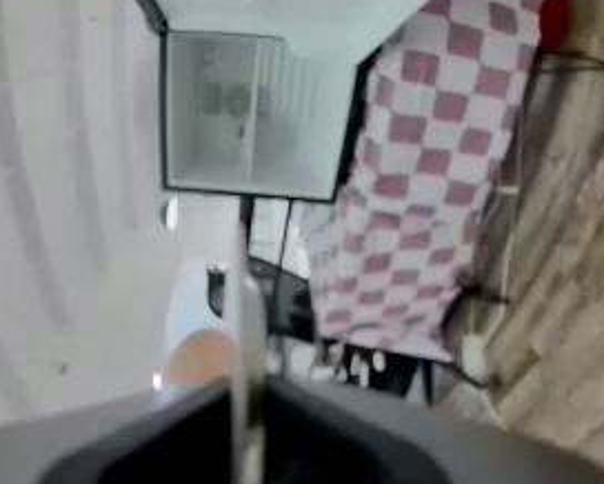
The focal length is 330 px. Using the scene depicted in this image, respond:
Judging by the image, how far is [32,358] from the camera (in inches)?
120.09

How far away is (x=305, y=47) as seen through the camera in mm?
571

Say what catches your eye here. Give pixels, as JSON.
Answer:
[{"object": "plate", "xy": [245, 365]}]

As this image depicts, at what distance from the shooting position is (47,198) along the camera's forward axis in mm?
3057

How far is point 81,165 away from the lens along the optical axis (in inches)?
132.74

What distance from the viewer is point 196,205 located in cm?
395.2

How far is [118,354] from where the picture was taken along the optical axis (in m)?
3.952

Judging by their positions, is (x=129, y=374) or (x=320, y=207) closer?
(x=320, y=207)

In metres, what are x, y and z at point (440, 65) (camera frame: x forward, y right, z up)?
(0.608, 0.287, 0.345)

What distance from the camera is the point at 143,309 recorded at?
4085mm

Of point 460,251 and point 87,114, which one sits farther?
point 87,114

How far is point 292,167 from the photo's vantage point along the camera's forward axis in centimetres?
95.8

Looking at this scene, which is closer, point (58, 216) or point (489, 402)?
point (489, 402)

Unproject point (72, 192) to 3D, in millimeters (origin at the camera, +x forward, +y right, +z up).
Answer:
(3342, -2695, 567)

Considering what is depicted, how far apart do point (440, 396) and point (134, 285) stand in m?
3.909

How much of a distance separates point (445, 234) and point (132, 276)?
13.960 ft

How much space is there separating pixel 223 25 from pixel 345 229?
1.808 feet

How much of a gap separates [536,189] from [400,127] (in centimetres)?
75.9
